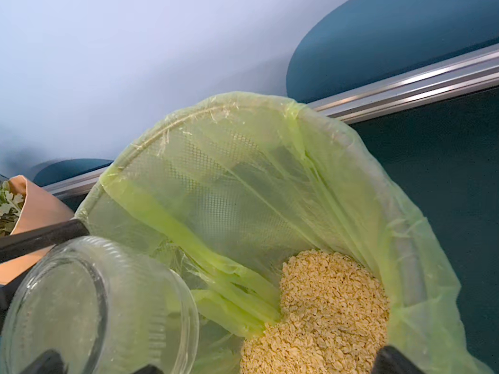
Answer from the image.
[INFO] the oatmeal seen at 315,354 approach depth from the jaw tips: 176 mm
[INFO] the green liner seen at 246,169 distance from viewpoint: 283 mm
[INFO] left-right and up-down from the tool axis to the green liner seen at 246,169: right 30 mm; down 25 mm
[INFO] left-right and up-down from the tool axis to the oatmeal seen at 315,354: right 115 mm; down 224 mm
